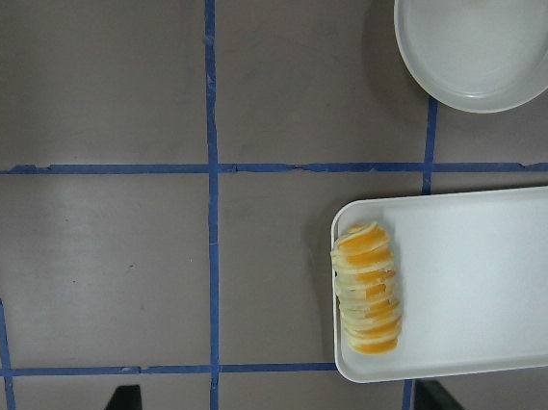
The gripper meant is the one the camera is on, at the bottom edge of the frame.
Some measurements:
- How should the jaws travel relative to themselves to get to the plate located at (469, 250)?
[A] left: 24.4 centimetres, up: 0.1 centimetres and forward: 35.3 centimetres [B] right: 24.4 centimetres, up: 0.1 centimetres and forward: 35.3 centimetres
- B
